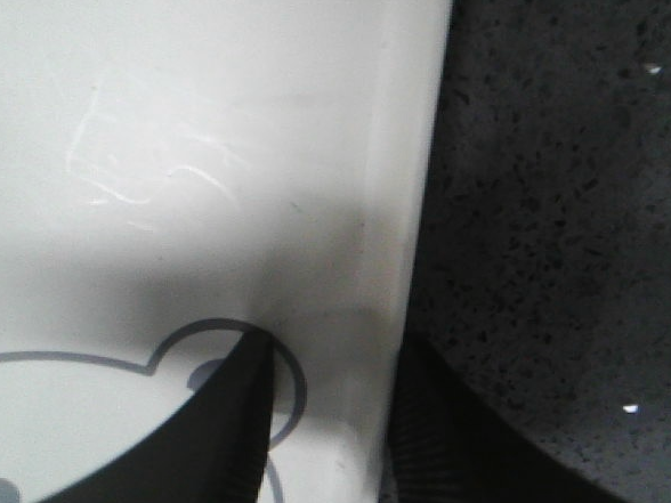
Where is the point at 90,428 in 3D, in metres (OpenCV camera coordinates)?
(-0.054, 0.039, 0.128)

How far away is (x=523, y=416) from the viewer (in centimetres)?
12.8

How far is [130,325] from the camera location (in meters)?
0.119

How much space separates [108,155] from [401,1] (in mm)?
61

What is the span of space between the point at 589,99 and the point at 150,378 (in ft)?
0.346

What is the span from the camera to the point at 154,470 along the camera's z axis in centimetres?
6.9

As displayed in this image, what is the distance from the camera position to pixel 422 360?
10.1cm

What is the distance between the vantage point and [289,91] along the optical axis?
0.105 m

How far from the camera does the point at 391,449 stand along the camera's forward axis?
0.371ft

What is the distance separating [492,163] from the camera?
110 millimetres

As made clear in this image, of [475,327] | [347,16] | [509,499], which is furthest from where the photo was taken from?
[475,327]

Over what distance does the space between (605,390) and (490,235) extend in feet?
0.145

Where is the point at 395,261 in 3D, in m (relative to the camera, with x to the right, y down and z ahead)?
(0.012, 0.002, 0.115)

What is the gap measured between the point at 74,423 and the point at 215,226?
2.25 inches

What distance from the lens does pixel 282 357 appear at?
0.120 metres

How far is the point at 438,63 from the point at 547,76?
0.068 feet

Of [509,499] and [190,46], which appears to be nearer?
[509,499]

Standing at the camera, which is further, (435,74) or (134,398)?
(134,398)

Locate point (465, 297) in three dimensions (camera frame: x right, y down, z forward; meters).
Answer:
(0.027, 0.010, 0.119)

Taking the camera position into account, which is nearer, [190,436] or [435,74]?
[190,436]

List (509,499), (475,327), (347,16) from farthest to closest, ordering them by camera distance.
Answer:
(475,327) → (347,16) → (509,499)

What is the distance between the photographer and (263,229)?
0.113 meters

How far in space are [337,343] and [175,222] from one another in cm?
4.1
